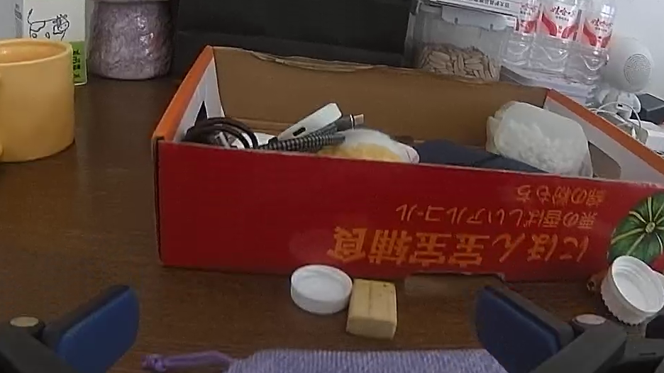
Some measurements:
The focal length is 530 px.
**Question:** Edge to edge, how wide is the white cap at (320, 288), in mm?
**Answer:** around 30 mm

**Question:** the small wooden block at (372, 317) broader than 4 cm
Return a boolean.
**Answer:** false

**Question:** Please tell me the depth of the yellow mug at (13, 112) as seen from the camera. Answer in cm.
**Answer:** around 33.8 cm

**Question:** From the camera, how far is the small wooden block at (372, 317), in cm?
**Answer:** around 23.1 cm

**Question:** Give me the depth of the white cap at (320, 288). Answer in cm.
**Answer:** around 25.0 cm

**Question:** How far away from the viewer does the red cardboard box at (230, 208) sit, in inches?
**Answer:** around 9.9 in

